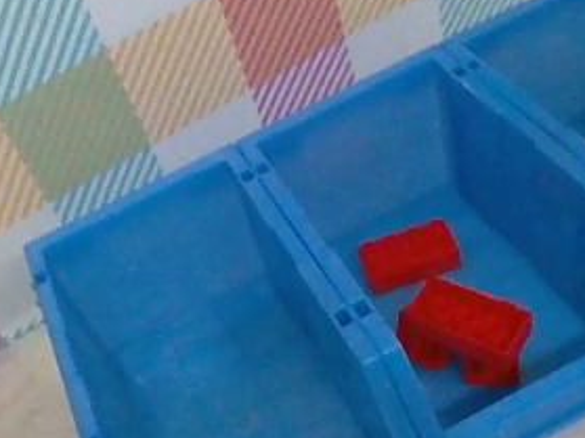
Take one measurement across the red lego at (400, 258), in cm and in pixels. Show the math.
Real size ≈ 6.4 cm
Opposite edges: (363, 271), (455, 241)
Size in pixels = sqrt((455 - 363)^2 + (271 - 241)^2) = 97 px
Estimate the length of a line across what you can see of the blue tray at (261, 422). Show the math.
Real size ≈ 24.6 cm
Opposite edges: (388, 72), (562, 423)
Size in pixels = sqrt((562 - 388)^2 + (423 - 72)^2) = 392 px
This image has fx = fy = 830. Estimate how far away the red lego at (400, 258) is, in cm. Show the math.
Distance from the camera = focal length * real size / size in pixels = 830 * 6.4 / 97 = 54.8 cm
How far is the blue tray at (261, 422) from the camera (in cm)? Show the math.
Distance from the camera = focal length * real size / size in pixels = 830 * 24.6 / 392 = 52.1 cm
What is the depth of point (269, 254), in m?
0.530
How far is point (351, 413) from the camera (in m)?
0.508
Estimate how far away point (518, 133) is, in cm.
47.9
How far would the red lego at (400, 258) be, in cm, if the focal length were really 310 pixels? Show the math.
Distance from the camera = focal length * real size / size in pixels = 310 * 6.4 / 97 = 20.5 cm
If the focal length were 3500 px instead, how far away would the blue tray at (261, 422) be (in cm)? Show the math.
Distance from the camera = focal length * real size / size in pixels = 3500 * 24.6 / 392 = 219.6 cm
